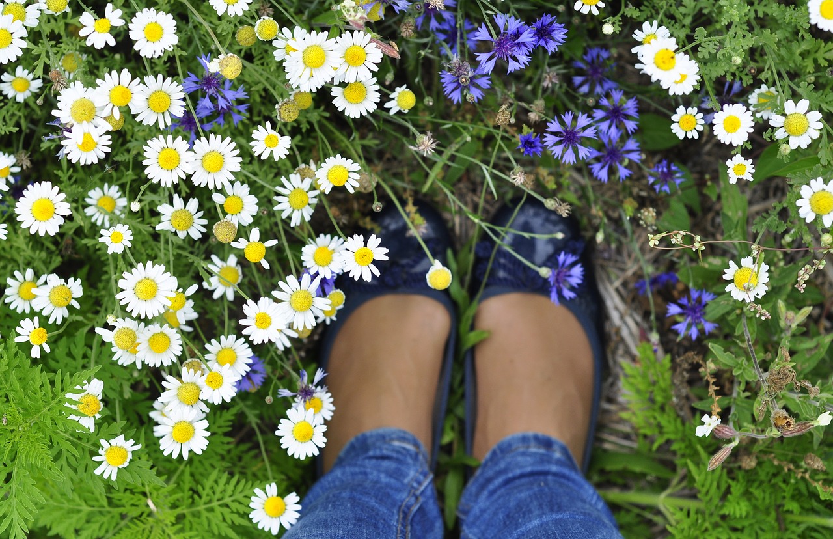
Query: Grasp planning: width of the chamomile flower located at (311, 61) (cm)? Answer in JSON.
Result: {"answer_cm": 3.7}
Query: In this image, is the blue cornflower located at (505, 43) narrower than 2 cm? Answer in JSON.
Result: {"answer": false}
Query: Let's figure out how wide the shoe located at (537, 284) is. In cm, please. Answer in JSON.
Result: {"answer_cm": 9.1}
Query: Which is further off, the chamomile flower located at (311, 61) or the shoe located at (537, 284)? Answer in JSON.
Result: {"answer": "shoe"}
